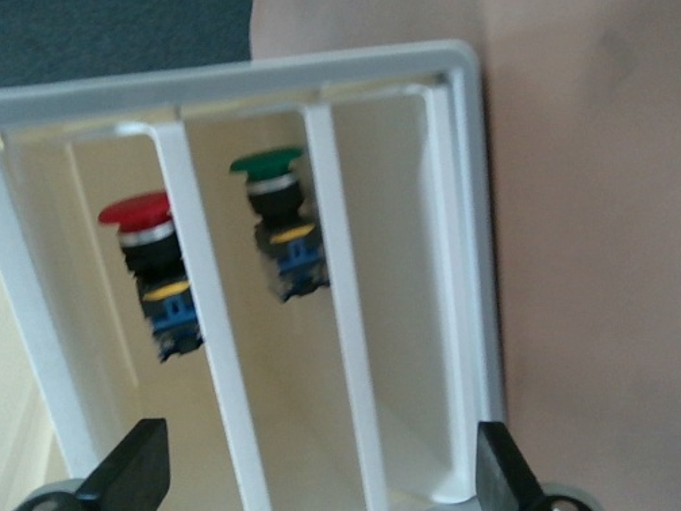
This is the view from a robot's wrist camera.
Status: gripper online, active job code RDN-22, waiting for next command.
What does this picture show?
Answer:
A pale divided bin holds two push-button switches, one with a red cap and one with a green cap, with dark gripper fingers at the bottom edge.
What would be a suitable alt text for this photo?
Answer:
Red and green push buttons in separate compartments of a pale bin.
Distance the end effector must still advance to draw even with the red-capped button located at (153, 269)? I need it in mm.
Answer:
about 91 millimetres
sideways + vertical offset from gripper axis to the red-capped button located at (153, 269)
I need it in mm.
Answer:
left: 87 millimetres; up: 46 millimetres
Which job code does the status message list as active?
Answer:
RDN-22
